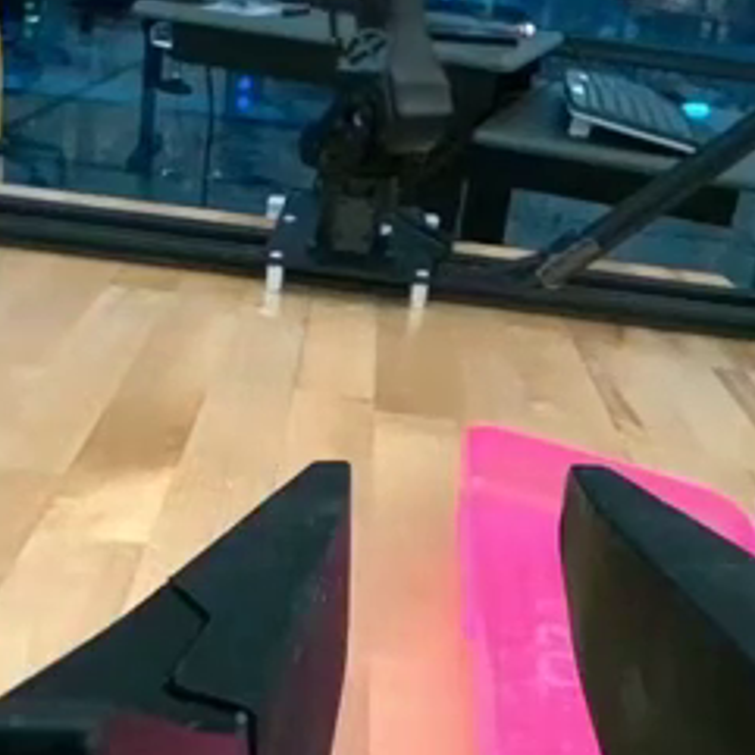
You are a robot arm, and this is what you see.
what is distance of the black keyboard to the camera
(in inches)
I'd say 48.0 inches.
